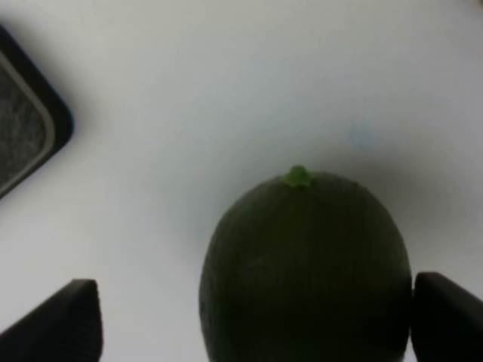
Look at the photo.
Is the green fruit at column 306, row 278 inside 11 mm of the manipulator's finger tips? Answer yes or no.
no
